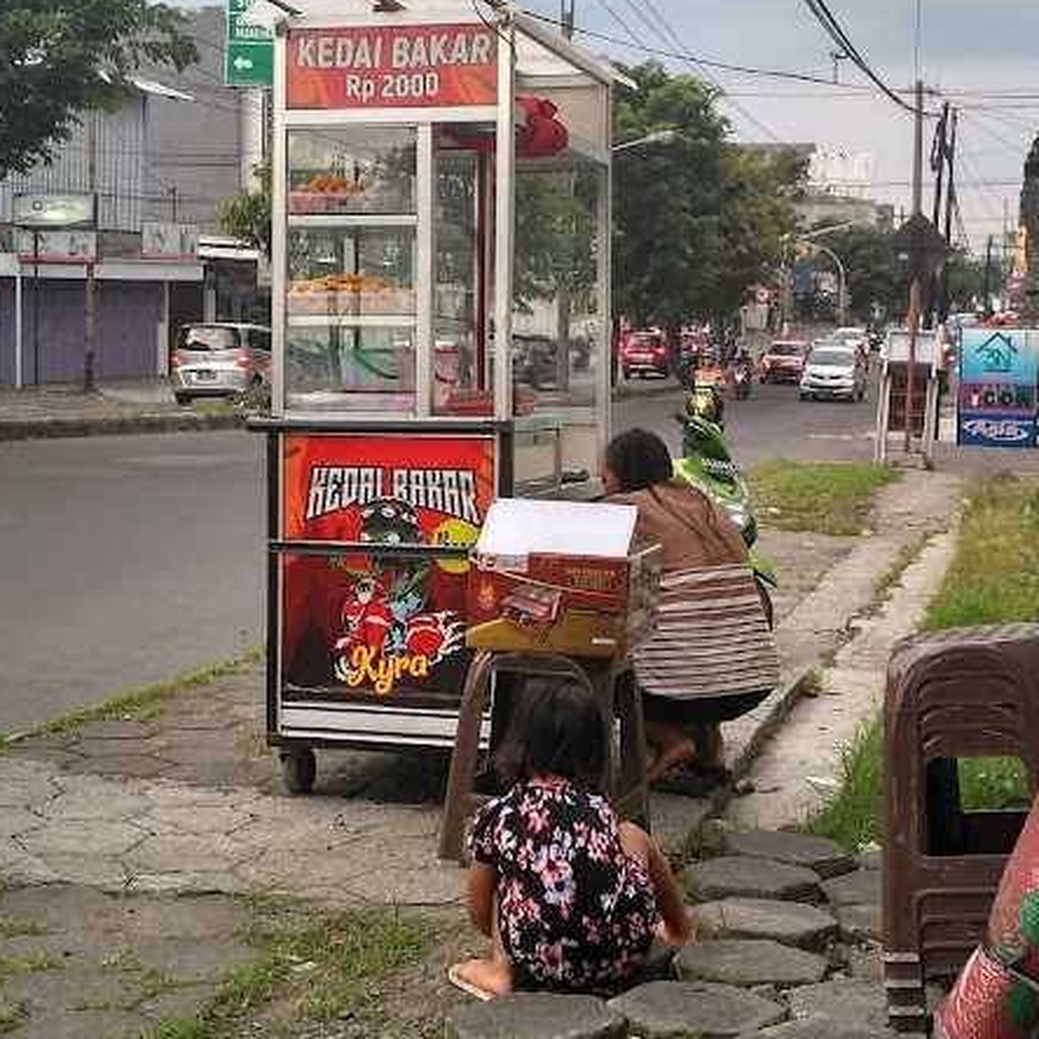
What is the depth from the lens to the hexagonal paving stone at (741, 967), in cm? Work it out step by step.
Edges: (674, 959), (828, 968)
Actual size across the view ≈ 36.6 cm
Apparent size = √((828 - 674)² + (968 - 959)²) = 154 px
Focal length ≈ 2010 px
Depth = focal length × actual size / apparent size = 2010 × 36.6 / 154 = 477.7 cm
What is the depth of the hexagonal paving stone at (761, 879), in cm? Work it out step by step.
Edges: (684, 880), (817, 880)
Actual size across the view ≈ 37.2 cm
Apparent size = 817 - 684 = 133 px
Depth = focal length × actual size / apparent size = 2010 × 37.2 / 133 = 562.2 cm
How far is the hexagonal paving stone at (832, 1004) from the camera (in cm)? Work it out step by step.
Edges: (790, 1000), (886, 1013)
Actual size across the view ≈ 21.7 cm
Apparent size = √((886 - 790)² + (1013 - 1000)²) = 97 px
Depth = focal length × actual size / apparent size = 2010 × 21.7 / 97 = 449.7 cm
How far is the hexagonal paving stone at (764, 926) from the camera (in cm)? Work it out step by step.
Edges: (693, 911), (836, 930)
Actual size across the view ≈ 36.9 cm
Apparent size = √((836 - 693)² + (930 - 911)²) = 144 px
Depth = focal length × actual size / apparent size = 2010 × 36.9 / 144 = 515.1 cm
